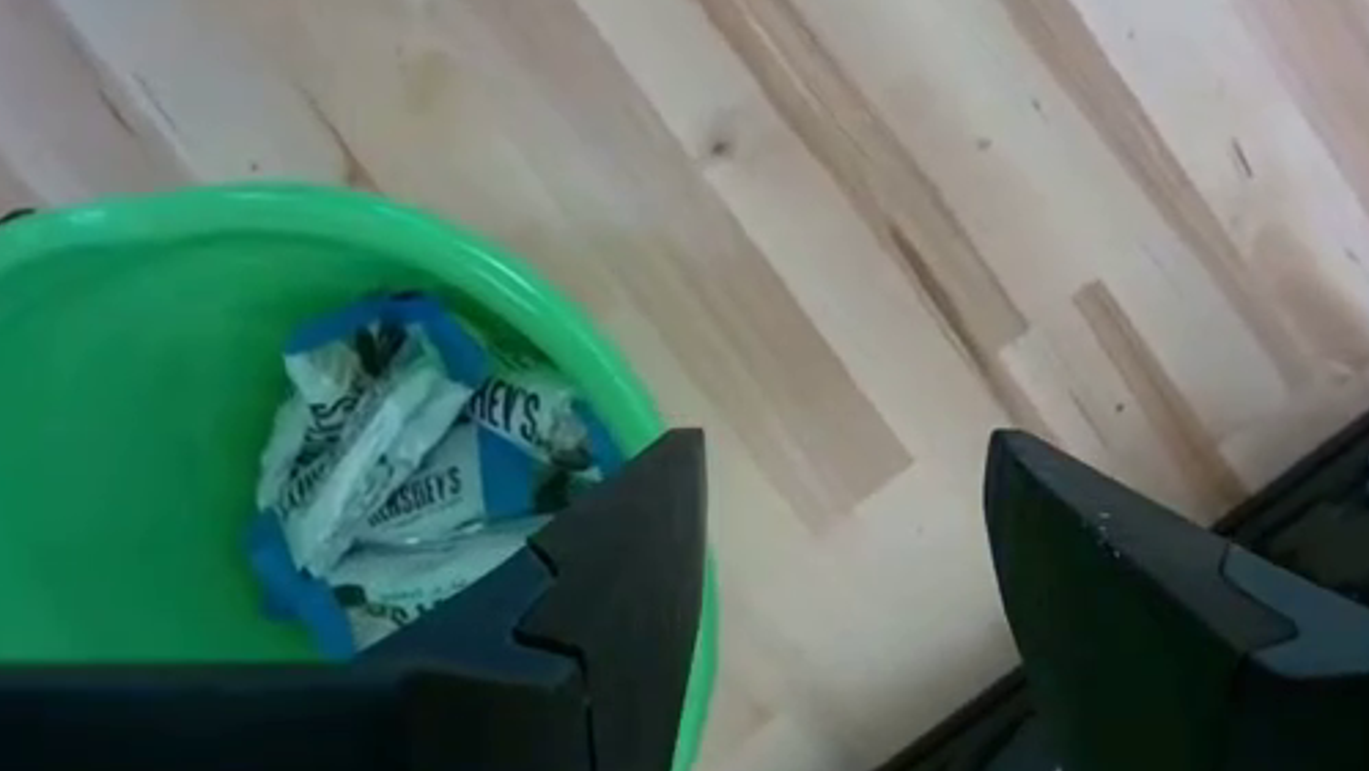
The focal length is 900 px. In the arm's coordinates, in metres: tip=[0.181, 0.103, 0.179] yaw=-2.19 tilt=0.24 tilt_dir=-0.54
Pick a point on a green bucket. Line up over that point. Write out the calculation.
Green bucket: pixel (97, 377)
Going straight down, the gripper lands at: (828, 316)
Gap right in the image ~ -0.169 m
Gap up in the image ~ -0.004 m
Image right, in the arm's axes = (cos(yaw), sin(yaw)) = (cos(-2.19), sin(-2.19)) = (-0.580, -0.814)
Image up, in the arm's axes = (-sin(yaw), cos(yaw)) = (0.814, -0.580)
Move = gap right * image right + gap up * image up = -0.169 * (-0.580, -0.814) + (-0.004) * (0.814, -0.580) = (0.095, 0.140) m
Goal = tip + move = (0.181, 0.103) + (0.095, 0.140) = (0.276, 0.243) m
Length of the move = sqrt(0.095**2 + 0.140**2) = 0.169 m
Lined up to begin with (within 0.02 m)? 0.169 >= 0.02, so no
